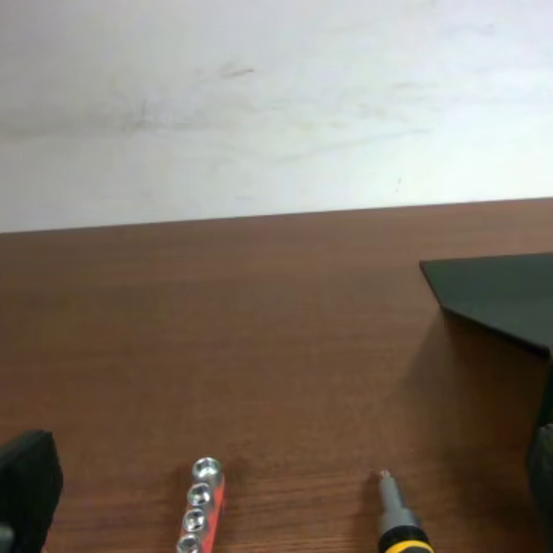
How far to go forward till I'm level with the screwdriver?
Options: 7 in | 5 in | 4 in | 10 in
4 in
hmm, the screwdriver... left of my hand or right?
Options: left | right
right
